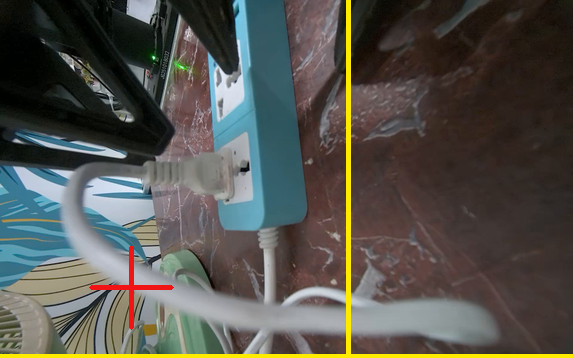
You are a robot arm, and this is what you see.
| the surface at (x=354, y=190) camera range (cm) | 9.4 |
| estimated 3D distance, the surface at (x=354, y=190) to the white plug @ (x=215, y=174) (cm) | 7.4 |
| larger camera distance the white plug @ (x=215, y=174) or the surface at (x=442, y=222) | white plug @ (x=215, y=174) |
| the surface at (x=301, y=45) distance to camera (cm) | 11.7 |
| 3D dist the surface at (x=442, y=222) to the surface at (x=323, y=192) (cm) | 5.1 |
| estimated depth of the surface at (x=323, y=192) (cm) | 10.7 |
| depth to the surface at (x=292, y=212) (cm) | 10.5 |
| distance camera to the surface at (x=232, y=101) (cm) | 11.5 |
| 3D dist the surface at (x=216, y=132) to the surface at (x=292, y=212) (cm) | 7.1 |
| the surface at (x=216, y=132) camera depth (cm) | 13.1 |
